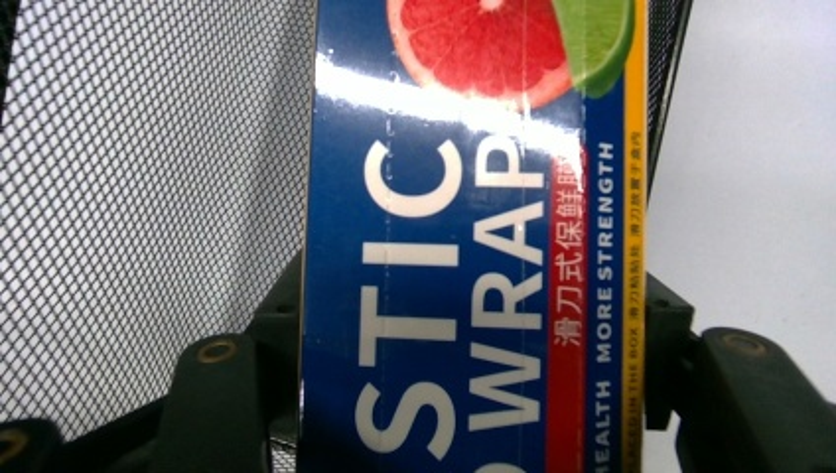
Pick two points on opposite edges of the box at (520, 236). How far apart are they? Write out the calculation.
True size ≈ 5.1 cm
Endpoints: (305, 233), (641, 238)
Size in the image = √((641 − 305)² + (238 − 233)²) = 336 px
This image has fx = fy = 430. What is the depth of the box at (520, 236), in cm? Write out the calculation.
Distance from the camera = focal length × true size / size in the image = 430 × 5.1 / 336 = 6.5 cm
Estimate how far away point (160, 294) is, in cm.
22.4
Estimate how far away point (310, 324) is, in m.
0.067
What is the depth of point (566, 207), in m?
0.064
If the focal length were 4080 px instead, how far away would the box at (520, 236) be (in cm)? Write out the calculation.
Distance from the camera = focal length × true size / size in the image = 4080 × 5.1 / 336 = 61.9 cm
